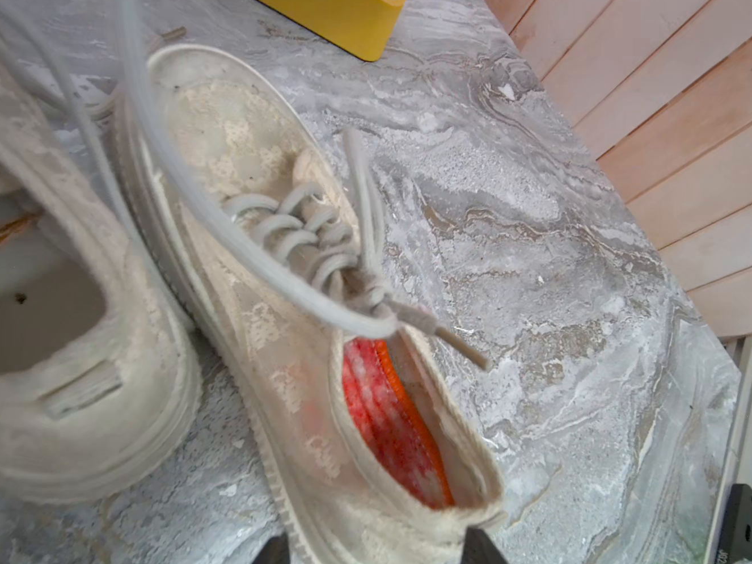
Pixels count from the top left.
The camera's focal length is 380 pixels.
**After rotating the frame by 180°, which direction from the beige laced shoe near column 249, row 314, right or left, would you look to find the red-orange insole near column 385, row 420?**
left

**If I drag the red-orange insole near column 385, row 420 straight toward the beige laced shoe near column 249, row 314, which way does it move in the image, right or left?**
left

